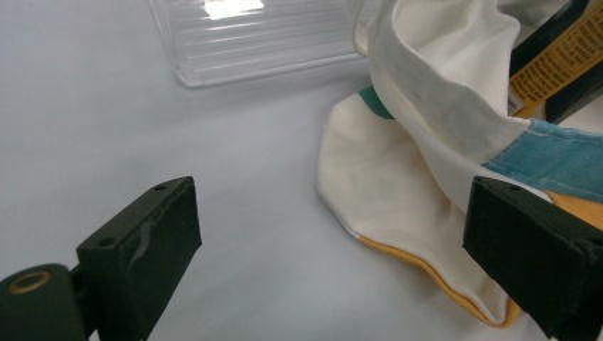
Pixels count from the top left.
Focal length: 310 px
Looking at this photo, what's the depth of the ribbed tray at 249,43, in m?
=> 0.207 meters
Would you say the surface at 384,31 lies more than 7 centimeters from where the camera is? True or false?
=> true
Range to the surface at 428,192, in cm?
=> 17.2 centimeters
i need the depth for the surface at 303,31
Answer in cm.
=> 22.3 centimeters
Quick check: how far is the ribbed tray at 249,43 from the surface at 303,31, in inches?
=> 1.7 inches
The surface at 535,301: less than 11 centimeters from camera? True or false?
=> true
